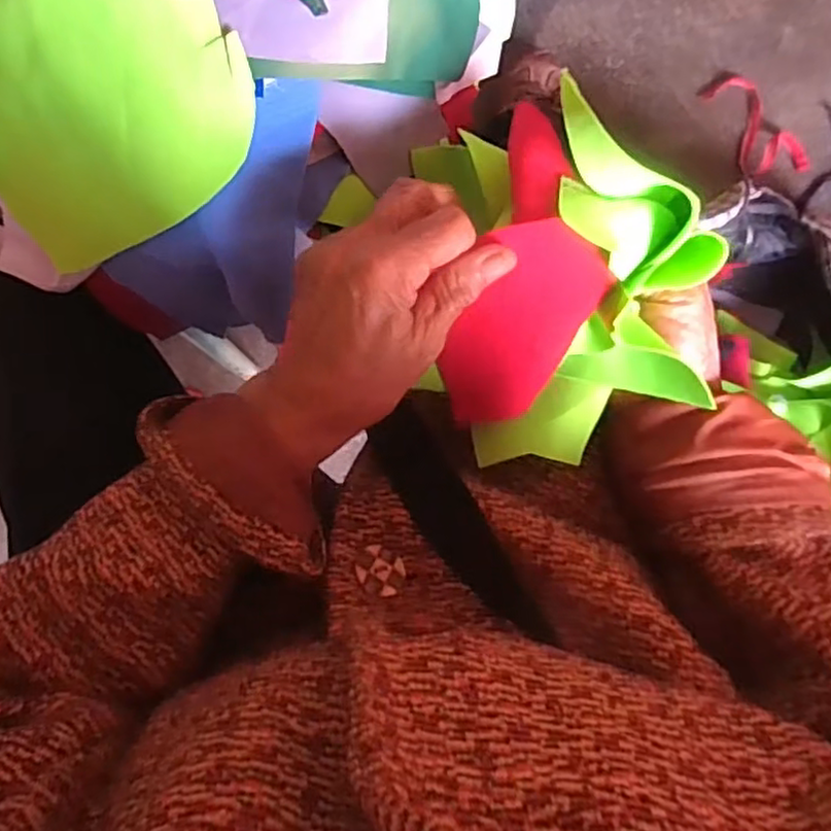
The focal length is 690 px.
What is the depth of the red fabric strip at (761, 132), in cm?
80.4
